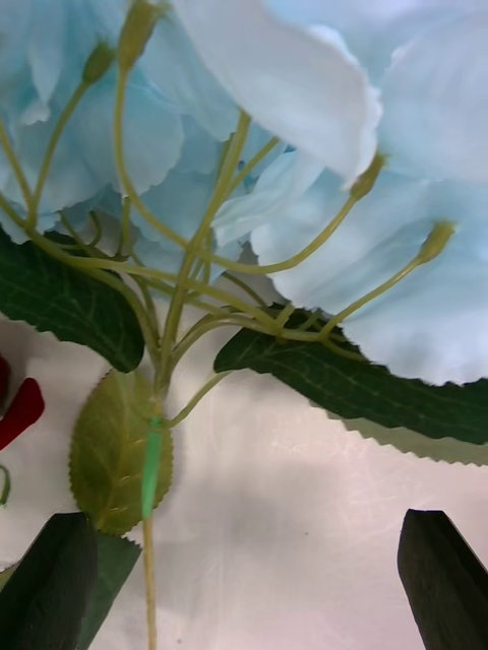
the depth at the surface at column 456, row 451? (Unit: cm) About 12.8 centimeters from the camera.
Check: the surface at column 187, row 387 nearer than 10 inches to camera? Yes.
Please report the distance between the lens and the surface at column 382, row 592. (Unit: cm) It's about 14.6 centimeters away.
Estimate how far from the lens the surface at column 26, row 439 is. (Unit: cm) I'd say 16.1 centimeters.
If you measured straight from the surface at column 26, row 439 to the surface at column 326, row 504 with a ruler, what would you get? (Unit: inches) Approximately 4.7 inches.
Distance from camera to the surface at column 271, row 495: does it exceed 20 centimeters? No.
